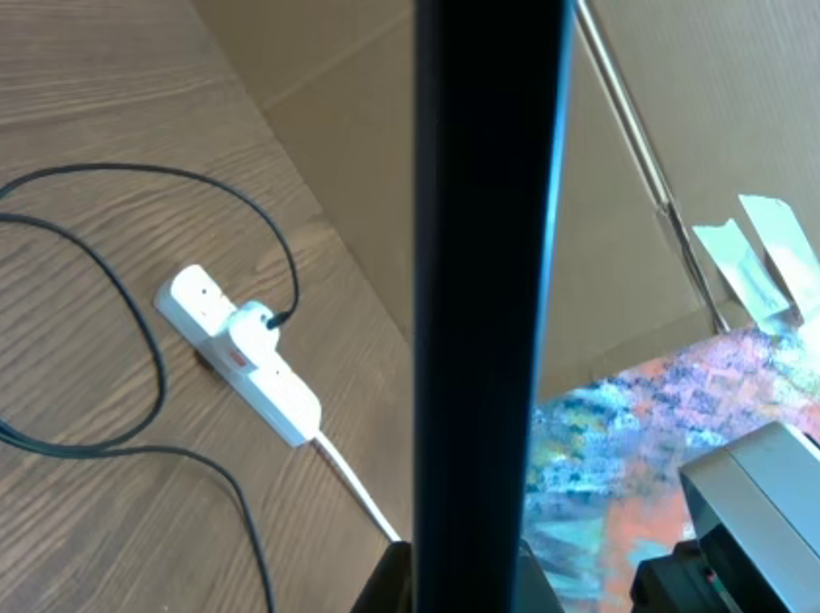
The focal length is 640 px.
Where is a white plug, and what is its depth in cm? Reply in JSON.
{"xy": [226, 331], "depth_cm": 55.7}
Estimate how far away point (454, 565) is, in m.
0.059
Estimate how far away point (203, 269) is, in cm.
63.5
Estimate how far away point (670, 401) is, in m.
1.037
